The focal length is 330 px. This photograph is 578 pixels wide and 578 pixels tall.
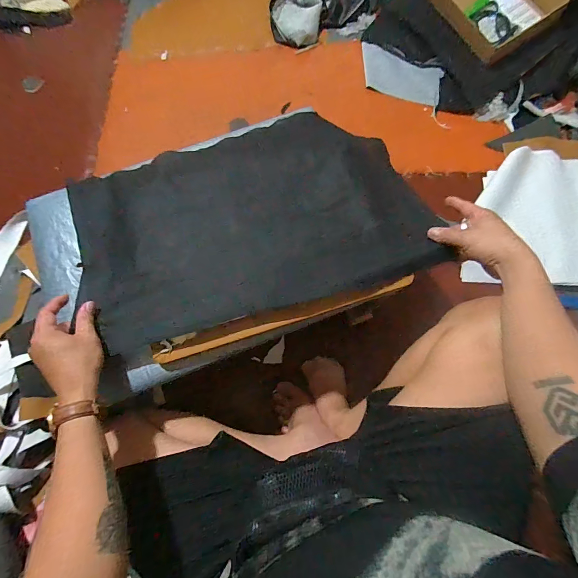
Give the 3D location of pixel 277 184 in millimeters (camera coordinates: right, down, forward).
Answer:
(-20, -171, 539)

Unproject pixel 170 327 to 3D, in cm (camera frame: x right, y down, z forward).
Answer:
(-18.1, 5.8, 50.6)

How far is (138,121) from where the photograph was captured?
88.9cm

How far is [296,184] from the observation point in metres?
0.551

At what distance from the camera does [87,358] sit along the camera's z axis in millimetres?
428

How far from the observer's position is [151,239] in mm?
543

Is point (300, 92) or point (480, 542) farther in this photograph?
point (300, 92)

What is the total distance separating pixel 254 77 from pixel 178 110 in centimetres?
25.1

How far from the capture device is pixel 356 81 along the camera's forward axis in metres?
0.961

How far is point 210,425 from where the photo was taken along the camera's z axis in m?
0.582

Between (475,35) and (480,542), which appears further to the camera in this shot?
(475,35)

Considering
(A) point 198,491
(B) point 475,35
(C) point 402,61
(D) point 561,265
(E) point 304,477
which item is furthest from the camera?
(C) point 402,61

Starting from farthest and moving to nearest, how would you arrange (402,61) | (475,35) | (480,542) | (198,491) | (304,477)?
(402,61)
(475,35)
(198,491)
(304,477)
(480,542)

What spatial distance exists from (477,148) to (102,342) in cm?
99.1

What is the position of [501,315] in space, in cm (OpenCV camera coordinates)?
(27.1, 3.3, 42.6)

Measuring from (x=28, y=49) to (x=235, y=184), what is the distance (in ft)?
3.999

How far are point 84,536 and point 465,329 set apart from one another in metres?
0.504

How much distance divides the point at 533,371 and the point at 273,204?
0.404m

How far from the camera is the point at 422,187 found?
0.883 metres

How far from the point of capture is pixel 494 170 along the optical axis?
0.856m

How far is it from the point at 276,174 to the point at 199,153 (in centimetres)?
16.1

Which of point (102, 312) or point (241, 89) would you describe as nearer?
point (102, 312)

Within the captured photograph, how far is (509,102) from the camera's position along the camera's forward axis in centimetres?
88.9
